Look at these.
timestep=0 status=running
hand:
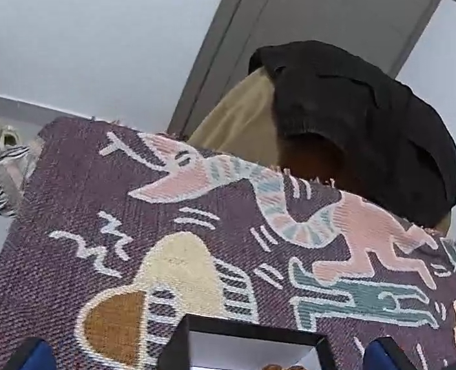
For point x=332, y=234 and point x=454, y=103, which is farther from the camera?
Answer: Point x=454, y=103
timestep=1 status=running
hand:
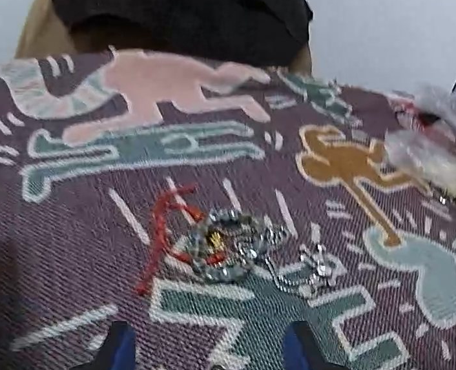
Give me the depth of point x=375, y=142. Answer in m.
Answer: 0.48 m
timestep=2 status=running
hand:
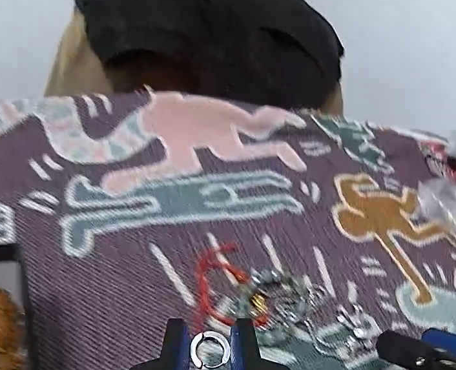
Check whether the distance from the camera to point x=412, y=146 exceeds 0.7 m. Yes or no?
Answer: No
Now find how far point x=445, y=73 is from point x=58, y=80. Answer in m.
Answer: 0.97 m
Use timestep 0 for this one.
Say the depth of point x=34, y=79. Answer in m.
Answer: 1.56 m
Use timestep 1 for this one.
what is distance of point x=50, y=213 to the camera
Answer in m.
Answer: 0.26 m
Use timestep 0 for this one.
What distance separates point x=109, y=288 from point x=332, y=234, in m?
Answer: 0.29 m
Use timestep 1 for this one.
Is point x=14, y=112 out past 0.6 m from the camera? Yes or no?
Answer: No
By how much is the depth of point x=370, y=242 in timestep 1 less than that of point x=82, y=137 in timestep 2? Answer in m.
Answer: 0.07 m
